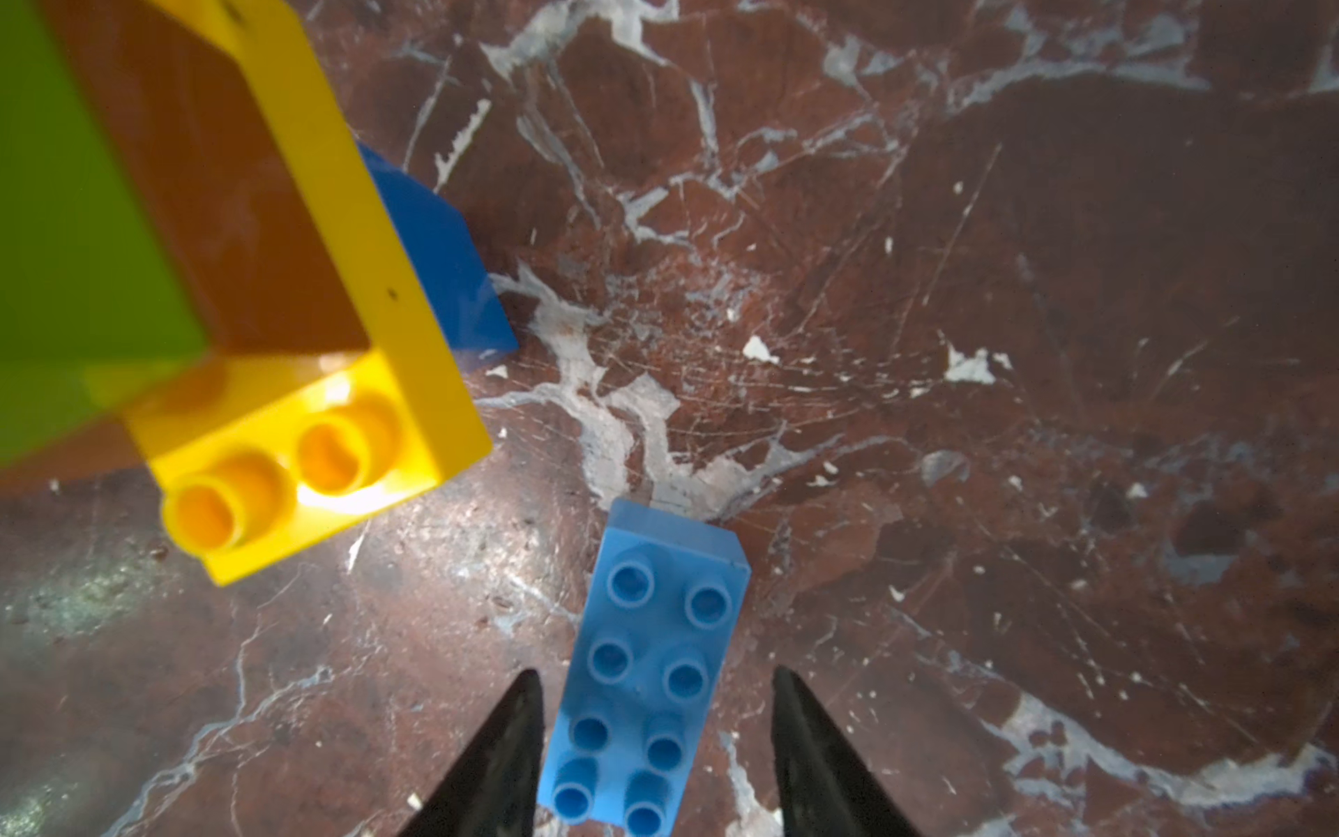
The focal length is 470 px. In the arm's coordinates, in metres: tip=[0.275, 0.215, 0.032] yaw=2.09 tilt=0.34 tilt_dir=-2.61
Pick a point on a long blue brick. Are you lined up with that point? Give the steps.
Long blue brick: at (666, 595)
Going straight down, the gripper lands at: (657, 681)
Offset right in the image ~ 0.002 m
Offset up in the image ~ 0.017 m
Image right, in the arm's axes = (cos(yaw), sin(yaw)) = (cos(2.09), sin(2.09)) = (-0.496, 0.868)
Image up, in the arm's axes = (-sin(yaw), cos(yaw)) = (-0.868, -0.496)
Move = offset right * image right + offset up * image up = 0.002 * (-0.496, 0.868) + 0.017 * (-0.868, -0.496) = (-0.016, -0.007) m
Target = tip + move = (0.275, 0.215) + (-0.016, -0.007) = (0.259, 0.208) m
Length of the move = sqrt((-0.016)**2 + (-0.007)**2) = 0.017 m
Lined up (within 0.02 m)? 0.017 < 0.02, so yes
